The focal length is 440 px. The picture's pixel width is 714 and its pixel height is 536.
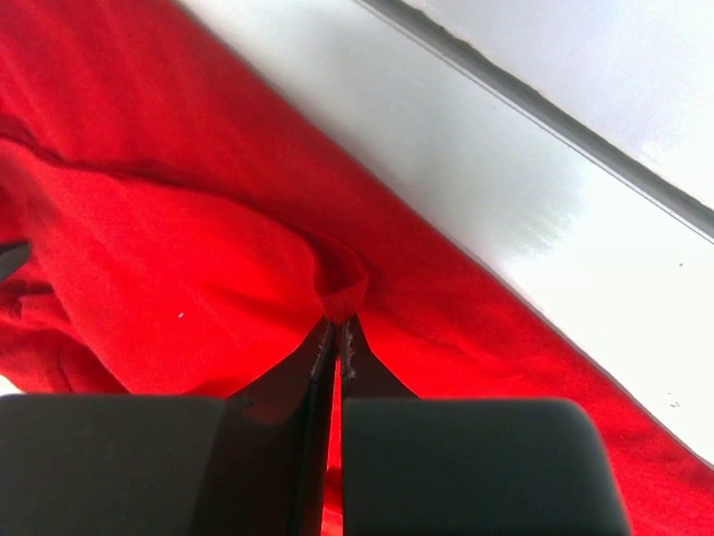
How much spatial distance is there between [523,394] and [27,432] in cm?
14.5

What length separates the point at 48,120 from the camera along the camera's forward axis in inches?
5.75

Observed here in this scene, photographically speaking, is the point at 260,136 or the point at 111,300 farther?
the point at 111,300

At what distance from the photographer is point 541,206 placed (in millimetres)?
119

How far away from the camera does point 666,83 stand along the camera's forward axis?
8.9cm

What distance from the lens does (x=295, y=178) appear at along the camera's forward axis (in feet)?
0.441

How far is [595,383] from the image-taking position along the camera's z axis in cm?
14.0

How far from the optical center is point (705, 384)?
131 millimetres

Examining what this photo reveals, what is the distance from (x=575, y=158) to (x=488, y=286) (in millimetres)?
44

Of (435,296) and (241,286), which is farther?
(241,286)

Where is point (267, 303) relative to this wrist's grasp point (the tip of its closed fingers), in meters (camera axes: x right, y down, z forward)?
(-0.027, -0.005, 0.010)

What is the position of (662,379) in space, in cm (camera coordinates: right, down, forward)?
(9.5, 3.3, 13.5)

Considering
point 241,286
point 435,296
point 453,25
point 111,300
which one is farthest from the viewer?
point 111,300

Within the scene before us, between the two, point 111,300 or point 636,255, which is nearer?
point 636,255

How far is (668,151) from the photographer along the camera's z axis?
96 millimetres

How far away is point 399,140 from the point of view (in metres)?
0.122

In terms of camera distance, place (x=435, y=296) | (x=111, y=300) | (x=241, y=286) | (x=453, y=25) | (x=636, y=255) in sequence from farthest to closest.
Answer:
(x=111, y=300), (x=241, y=286), (x=435, y=296), (x=636, y=255), (x=453, y=25)

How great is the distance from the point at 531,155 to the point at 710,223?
0.151 ft

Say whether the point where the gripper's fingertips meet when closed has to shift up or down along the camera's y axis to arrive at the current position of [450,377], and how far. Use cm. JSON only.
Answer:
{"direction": "down", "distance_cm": 2.1}

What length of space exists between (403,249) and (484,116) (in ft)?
0.146

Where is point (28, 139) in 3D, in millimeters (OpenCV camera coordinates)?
(-118, -48, 156)

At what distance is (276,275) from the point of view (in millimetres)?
153

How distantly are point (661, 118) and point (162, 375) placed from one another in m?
0.197

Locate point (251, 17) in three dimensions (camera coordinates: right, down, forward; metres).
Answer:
(-0.029, -0.069, 0.118)

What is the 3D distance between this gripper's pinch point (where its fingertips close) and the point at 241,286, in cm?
3.9

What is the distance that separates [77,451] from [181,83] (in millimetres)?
124

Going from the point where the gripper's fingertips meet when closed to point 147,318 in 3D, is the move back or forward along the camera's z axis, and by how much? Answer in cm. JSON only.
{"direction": "forward", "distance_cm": 3.4}
